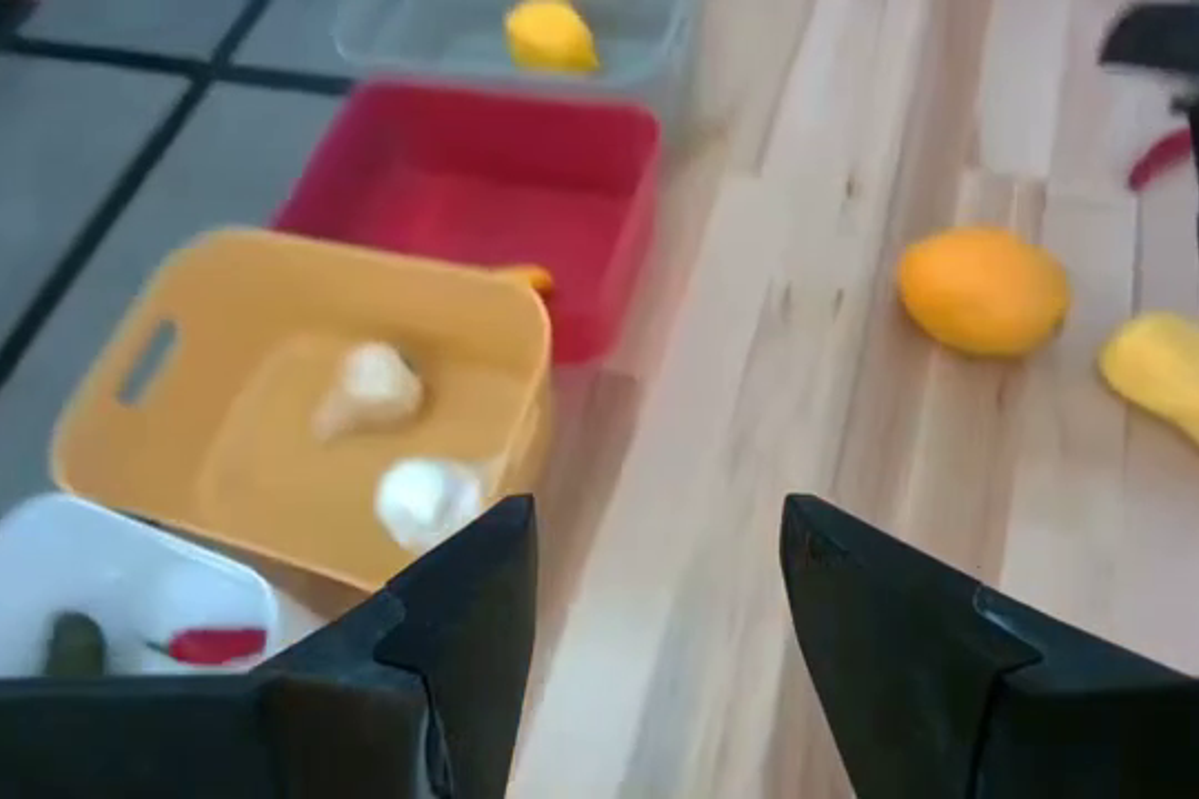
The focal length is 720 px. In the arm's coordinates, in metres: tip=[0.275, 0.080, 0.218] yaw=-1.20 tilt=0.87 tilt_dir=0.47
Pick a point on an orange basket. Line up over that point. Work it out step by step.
Orange basket: at (189, 447)
Going straight down, the gripper lands at: (685, 710)
Offset right in the picture ≈ -0.248 m
Offset up in the picture ≈ 0.127 m
Picture right, in the arm's axes = (cos(yaw), sin(yaw)) = (cos(-1.20), sin(-1.20)) = (0.362, -0.932)
Picture up, in the arm's axes = (-sin(yaw), cos(yaw)) = (0.932, 0.362)
Move = offset right * picture right + offset up * picture up = -0.248 * (0.362, -0.932) + 0.127 * (0.932, 0.362) = (0.029, 0.277) m
Target = tip + move = (0.275, 0.080) + (0.029, 0.277) = (0.304, 0.357) m
Length of the move = sqrt(0.029^2 + 0.277^2) = 0.279 m
Lined up already (within 0.02 m)? 0.279 >= 0.02, so no
